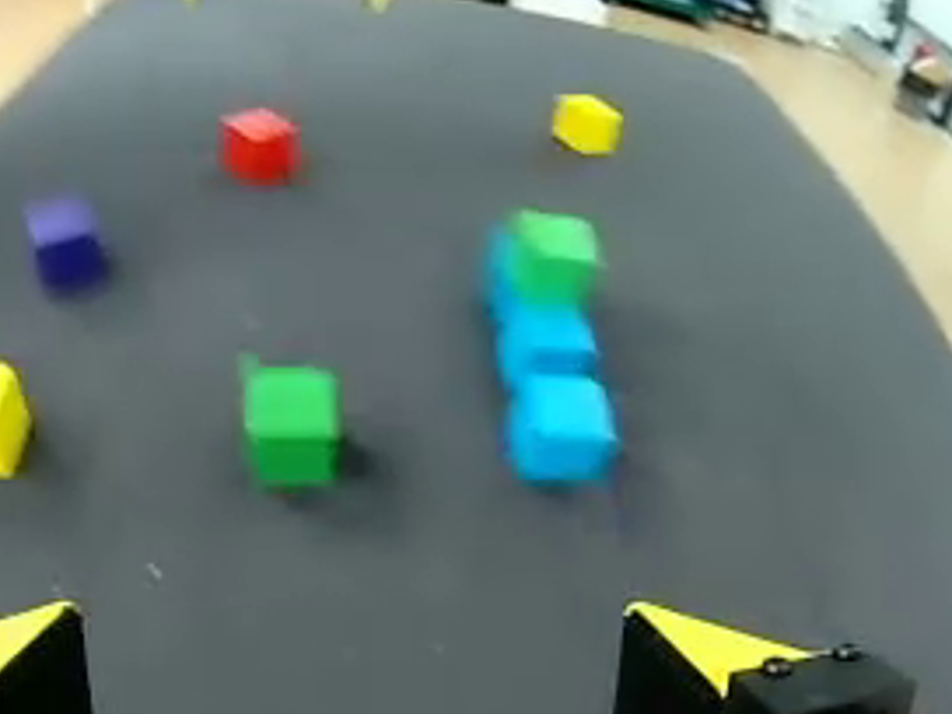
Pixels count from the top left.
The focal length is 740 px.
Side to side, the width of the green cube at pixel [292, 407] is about 3.1 cm.
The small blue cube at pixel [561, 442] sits 26.9 cm from the camera.
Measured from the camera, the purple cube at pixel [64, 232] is 31.3 cm away.
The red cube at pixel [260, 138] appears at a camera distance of 39.4 cm.
